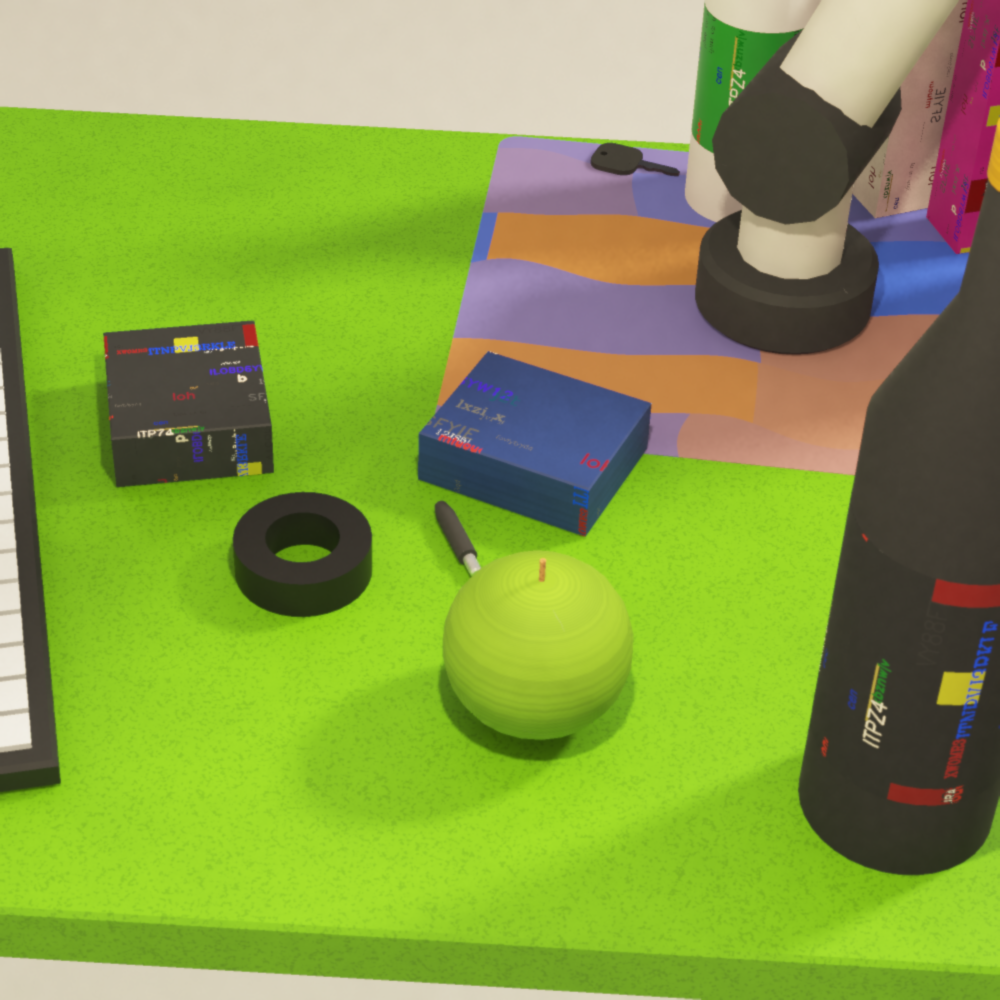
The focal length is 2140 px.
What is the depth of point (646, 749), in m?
0.855
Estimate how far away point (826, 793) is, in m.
0.807
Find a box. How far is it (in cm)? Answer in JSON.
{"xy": [187, 403], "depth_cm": 96.7}
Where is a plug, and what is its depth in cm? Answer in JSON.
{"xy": [457, 536], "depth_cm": 93.5}
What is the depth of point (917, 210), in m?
1.161
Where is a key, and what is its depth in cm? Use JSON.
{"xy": [625, 161], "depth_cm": 118.3}
